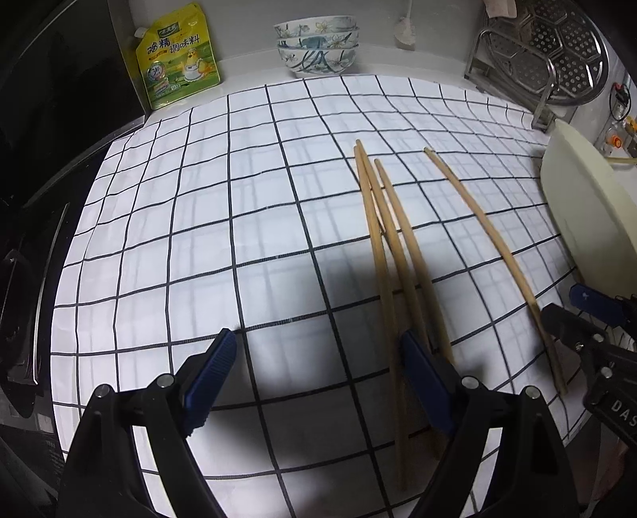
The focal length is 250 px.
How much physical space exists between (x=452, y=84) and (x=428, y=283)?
46.6 cm

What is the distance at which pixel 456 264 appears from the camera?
141mm

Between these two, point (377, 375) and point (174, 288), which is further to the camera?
point (174, 288)

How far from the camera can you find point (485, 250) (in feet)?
0.48

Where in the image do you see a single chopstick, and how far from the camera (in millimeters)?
[502, 248], 146 millimeters

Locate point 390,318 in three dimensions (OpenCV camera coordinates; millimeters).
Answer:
(40, 27, 126)

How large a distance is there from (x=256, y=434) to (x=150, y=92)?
0.47 metres

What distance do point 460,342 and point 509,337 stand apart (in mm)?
41

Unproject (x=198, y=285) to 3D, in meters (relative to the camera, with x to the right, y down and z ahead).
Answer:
(-0.072, 0.011, 0.135)

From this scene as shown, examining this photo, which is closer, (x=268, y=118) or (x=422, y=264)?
(x=422, y=264)

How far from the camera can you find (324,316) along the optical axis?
0.418 feet

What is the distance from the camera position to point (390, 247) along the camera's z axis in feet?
0.48

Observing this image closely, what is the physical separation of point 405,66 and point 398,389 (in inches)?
21.64

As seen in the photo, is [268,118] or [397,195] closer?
[397,195]

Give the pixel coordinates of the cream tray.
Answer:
(589, 207)

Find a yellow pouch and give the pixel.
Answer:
[177, 54]

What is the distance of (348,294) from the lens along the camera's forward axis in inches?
5.24

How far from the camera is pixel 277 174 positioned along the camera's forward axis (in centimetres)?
17.7

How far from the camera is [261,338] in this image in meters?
0.12

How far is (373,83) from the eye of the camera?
0.24 metres
